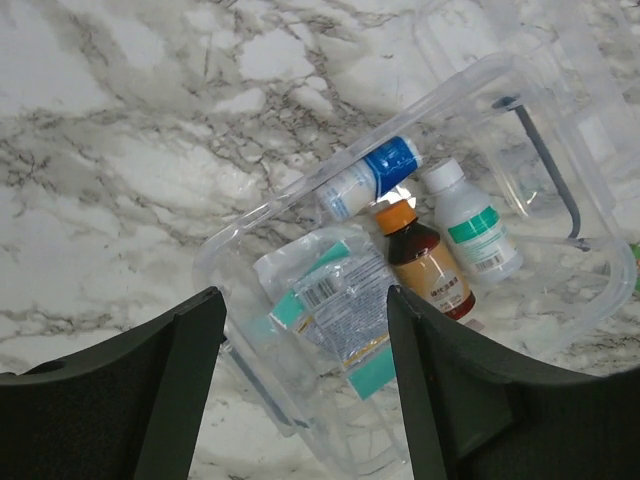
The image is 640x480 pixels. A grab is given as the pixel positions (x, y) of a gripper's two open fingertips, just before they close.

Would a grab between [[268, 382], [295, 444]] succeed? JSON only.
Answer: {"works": true}

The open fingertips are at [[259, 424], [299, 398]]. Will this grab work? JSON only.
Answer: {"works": true}

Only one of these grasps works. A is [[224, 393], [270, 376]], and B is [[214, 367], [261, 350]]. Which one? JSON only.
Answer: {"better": "B", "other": "slips"}

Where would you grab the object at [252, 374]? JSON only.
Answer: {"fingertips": [[213, 361], [261, 338]]}

